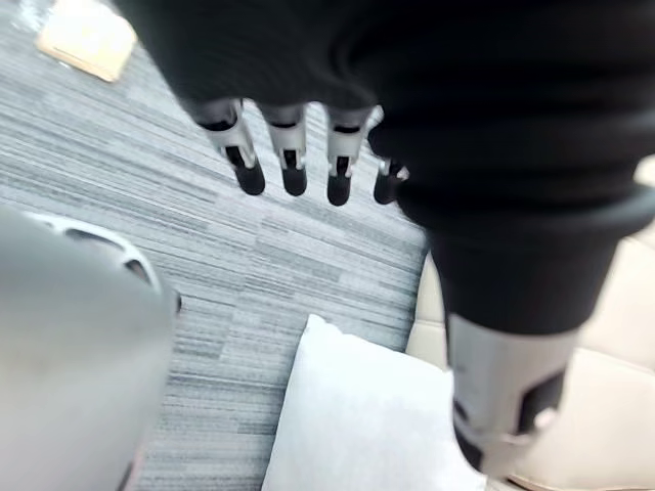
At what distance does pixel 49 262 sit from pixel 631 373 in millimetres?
636

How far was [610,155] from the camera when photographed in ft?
0.148

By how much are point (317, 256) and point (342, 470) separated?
1.243 ft

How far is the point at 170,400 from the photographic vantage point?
537 millimetres

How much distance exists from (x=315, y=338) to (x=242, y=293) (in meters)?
0.171

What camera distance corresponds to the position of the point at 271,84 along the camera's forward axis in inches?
3.12

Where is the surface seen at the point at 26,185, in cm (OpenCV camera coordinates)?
(-46.9, -10.8, 46.6)

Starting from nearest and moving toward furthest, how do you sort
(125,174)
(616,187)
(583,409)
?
1. (616,187)
2. (583,409)
3. (125,174)

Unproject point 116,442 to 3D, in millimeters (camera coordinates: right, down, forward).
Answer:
(-100, 85, 141)

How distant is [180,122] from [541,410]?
64.5cm

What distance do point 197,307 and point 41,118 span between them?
1.242 ft

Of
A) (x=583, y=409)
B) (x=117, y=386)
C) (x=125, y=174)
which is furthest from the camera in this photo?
(x=125, y=174)

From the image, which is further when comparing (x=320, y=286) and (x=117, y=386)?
(x=320, y=286)

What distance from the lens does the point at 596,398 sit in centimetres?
41.5

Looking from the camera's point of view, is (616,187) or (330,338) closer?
(616,187)

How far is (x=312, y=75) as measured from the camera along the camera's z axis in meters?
0.072

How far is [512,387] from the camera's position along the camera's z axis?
67mm

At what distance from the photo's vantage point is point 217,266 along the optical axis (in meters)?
0.575

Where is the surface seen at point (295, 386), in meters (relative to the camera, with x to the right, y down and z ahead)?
(-0.077, 0.251, 0.597)

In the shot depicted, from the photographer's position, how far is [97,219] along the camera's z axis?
1.649 ft

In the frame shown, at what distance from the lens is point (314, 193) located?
26.10 inches

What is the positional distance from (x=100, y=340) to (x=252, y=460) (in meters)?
0.574

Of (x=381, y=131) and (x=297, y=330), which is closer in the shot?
(x=381, y=131)
